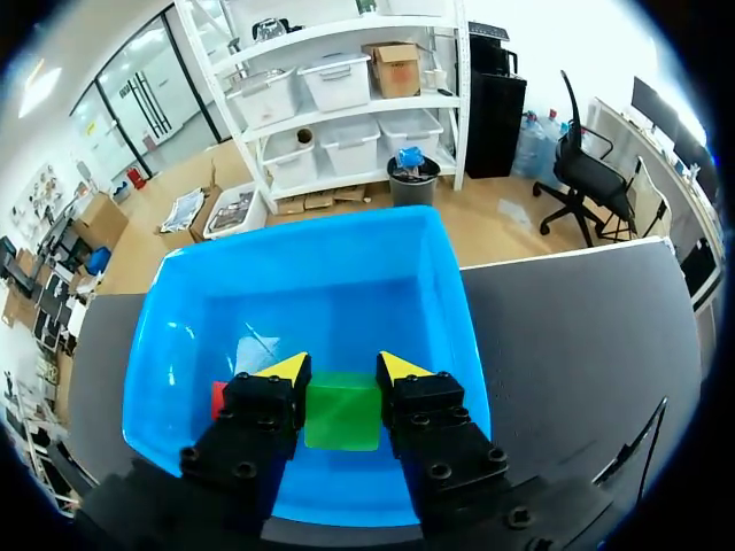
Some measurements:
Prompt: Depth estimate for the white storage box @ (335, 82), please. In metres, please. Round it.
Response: 0.77

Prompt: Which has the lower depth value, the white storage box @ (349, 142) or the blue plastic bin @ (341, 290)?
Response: blue plastic bin

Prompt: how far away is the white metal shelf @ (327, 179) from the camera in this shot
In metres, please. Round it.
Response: 1.26

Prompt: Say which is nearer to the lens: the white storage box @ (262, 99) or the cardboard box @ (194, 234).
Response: white storage box

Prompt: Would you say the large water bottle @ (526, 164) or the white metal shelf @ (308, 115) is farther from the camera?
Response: large water bottle

